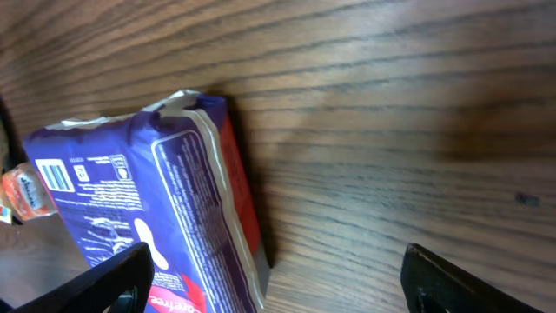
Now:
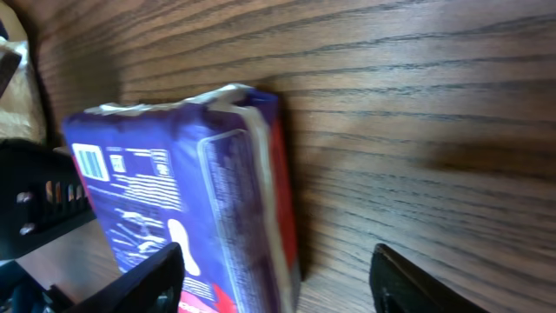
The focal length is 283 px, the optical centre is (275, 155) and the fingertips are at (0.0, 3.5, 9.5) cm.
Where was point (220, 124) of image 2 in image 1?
[171, 127]
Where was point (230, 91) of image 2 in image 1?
[179, 98]
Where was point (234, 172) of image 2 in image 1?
[188, 169]
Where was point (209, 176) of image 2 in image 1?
[165, 175]
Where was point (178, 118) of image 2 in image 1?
[132, 125]
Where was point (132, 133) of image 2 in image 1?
[91, 143]
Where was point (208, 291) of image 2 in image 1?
[178, 283]
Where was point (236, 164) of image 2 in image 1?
[188, 162]
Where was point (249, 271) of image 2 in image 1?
[213, 258]
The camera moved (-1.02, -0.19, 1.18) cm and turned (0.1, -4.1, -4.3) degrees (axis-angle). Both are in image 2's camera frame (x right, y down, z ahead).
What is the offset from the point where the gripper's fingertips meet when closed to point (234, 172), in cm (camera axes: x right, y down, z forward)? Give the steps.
In image 1: (188, 169)
Lens distortion: small, but the shift is too small to rely on once the turn is undone
Depth ≈ 10.5 cm
Right of the camera = (x − centre x) × depth / focal length = (234 − 275) × 10.5 / 283 = -1.5 cm
Down from the camera = (y − centre y) × depth / focal length = (172 − 155) × 10.5 / 283 = 0.6 cm
Offset = (right, down, depth) − fingertips = (-1.5, 0.6, 10.5) − (0.0, 3.5, 9.5) = (-1.5, -2.9, 1.0) cm
Between the fingers? no
